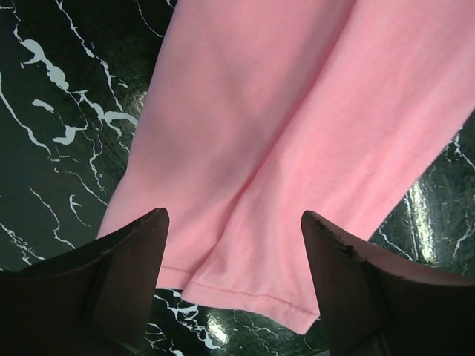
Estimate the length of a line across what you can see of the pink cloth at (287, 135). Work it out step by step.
Physical size ≈ 19.3 cm
Opposite edges: (149, 89), (415, 179)
Size in pixels = sqrt((415 - 149)^2 + (179 - 89)^2) = 281 px
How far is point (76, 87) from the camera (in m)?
0.163
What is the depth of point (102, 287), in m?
0.080
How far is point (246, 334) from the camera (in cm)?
28.2
